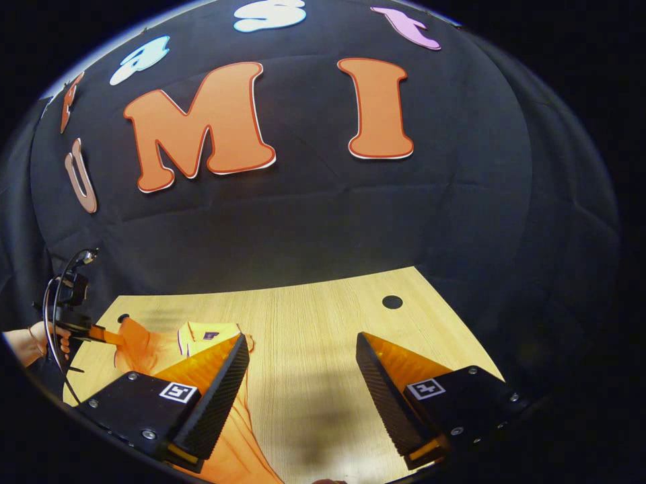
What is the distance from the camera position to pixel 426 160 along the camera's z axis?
47.9cm

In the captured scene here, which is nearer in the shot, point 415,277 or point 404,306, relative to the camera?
point 404,306

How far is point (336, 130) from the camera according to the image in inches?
16.48

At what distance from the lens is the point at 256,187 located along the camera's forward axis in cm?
46.4

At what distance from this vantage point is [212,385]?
0.235ft

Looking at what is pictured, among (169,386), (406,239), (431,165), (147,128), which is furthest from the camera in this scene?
(406,239)

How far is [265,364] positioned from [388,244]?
0.48 metres

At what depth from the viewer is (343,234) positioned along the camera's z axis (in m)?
0.57

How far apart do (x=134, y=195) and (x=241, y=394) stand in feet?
2.00

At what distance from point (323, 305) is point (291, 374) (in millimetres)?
232

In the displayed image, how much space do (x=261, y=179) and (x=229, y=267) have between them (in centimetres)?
30.2

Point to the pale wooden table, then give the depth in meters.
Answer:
[309,315], 0.514 meters

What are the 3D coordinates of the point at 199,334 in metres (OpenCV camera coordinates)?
(-0.309, 0.270, 0.439)

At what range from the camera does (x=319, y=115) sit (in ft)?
1.29

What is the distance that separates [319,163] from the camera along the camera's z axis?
0.46m

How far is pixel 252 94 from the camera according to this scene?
1.114 ft

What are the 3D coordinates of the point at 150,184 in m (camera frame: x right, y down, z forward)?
(-0.429, -0.174, 0.399)

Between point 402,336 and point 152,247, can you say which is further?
point 152,247
